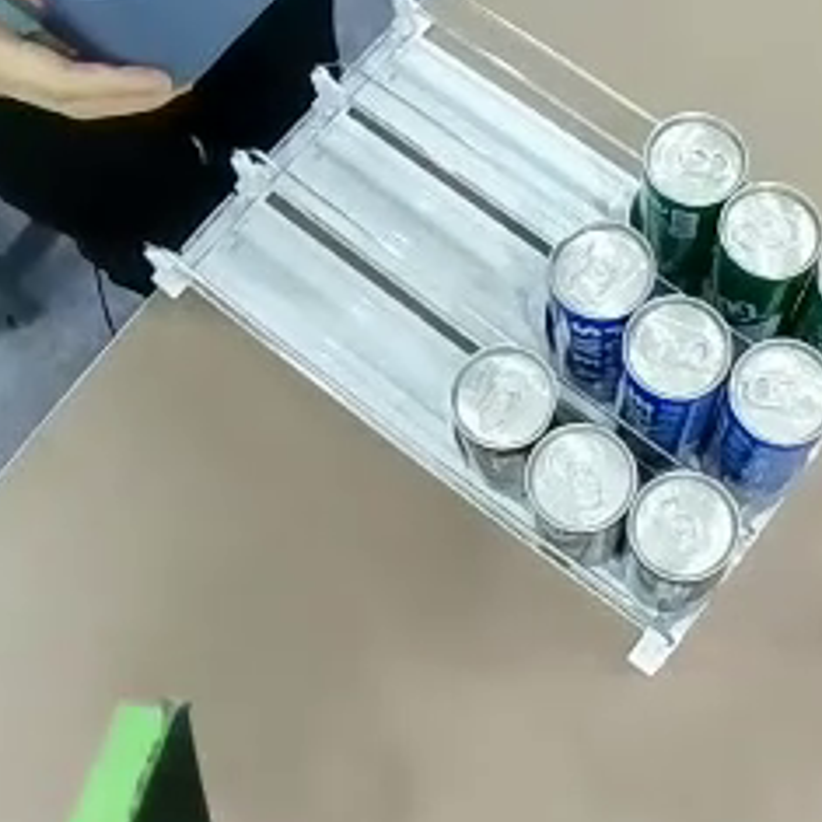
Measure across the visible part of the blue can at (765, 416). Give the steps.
Actual size ≈ 4.7 cm
Endpoints: (724, 396), (815, 441)
Size in the image = √((815 − 724)² + (441 − 396)²) = 102 px
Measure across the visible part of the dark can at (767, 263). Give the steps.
Actual size ≈ 4.5 cm
Endpoints: (719, 240), (804, 282)
Size in the image = √((804 − 719)² + (282 − 240)²) = 95 px
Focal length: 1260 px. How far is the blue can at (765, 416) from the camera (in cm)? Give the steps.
Depth = focal length × actual size ÷ size in the image = 1260 × 4.7 ÷ 102 = 58.1 cm
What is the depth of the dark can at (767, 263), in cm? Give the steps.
Depth = focal length × actual size ÷ size in the image = 1260 × 4.5 ÷ 95 = 59.7 cm
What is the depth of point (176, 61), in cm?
51.3
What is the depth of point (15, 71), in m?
0.480
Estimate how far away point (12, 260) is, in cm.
164.0
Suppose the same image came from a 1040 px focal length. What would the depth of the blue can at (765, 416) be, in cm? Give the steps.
Depth = focal length × actual size ÷ size in the image = 1040 × 4.7 ÷ 102 = 47.9 cm
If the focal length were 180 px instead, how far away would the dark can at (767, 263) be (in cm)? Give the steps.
Depth = focal length × actual size ÷ size in the image = 180 × 4.5 ÷ 95 = 8.5 cm
